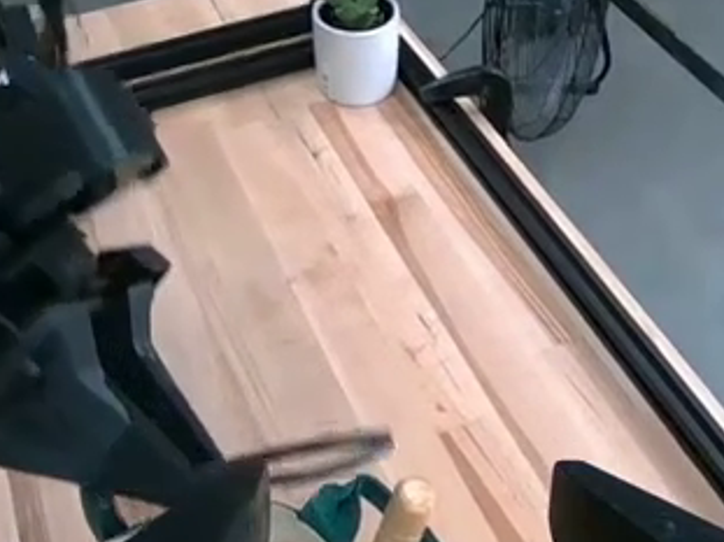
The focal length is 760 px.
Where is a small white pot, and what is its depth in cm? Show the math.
Pixel: (355, 54)
Edge pixels: (315, 50), (399, 50)
Size in the image = 399 − 315 = 84 px
Actual size ≈ 7.3 cm
Distance = focal length × actual size ÷ size in the image = 760 × 7.3 ÷ 84 = 66.0 cm
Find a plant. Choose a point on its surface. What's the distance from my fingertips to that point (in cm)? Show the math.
Where the fingertips would meet: pixel (426, 485), depth ≈ 10.9 cm
Plant: pixel (355, 5), depth ≈ 63.9 cm
Ahead = object depth − fingertip depth = 63.9 − 10.9 = 53.0 cm
Right of the fingertips ≈ -0.9 cm
Down from the fingertips ≈ -31.8 cm
Total distance = √(ahead² + right² + down²) = √(53.0² + (-0.9)² + (-31.8)²) = 61.8 cm
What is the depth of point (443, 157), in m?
0.648
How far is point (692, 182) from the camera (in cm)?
183.7
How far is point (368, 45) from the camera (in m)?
0.642
